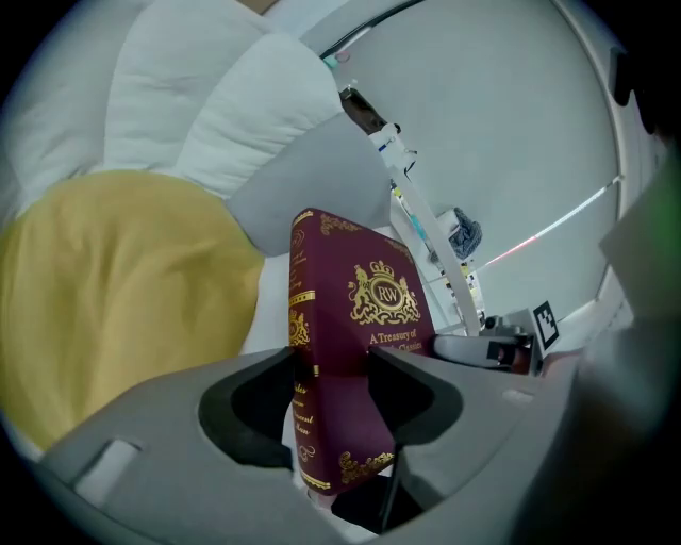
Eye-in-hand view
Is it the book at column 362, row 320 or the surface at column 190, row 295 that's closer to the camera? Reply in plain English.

Looking at the book at column 362, row 320 and the surface at column 190, row 295, the camera sits closer to the book at column 362, row 320.

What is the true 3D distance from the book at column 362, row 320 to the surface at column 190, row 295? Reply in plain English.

The distance separating the book at column 362, row 320 and the surface at column 190, row 295 is roughly 18 centimeters.

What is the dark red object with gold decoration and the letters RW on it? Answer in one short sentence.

It is a hardcover book.

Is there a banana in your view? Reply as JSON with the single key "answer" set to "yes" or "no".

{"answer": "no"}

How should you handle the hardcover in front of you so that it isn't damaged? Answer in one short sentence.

Grip it firmly but gently across its closed covers so it neither opens nor gets scuffed.

